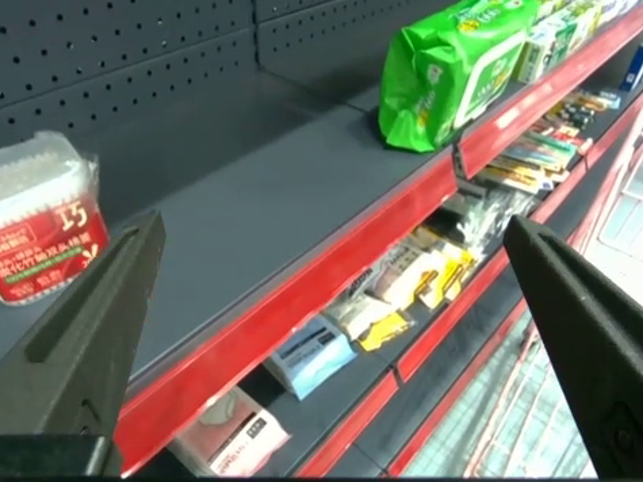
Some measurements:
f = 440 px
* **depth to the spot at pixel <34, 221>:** 276 mm
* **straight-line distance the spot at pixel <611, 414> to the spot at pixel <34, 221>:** 308 mm
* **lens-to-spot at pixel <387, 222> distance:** 393 mm
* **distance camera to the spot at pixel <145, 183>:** 413 mm
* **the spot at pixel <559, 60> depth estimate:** 602 mm
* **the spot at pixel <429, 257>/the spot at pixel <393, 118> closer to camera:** the spot at pixel <393, 118>
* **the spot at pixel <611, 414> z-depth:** 87 mm
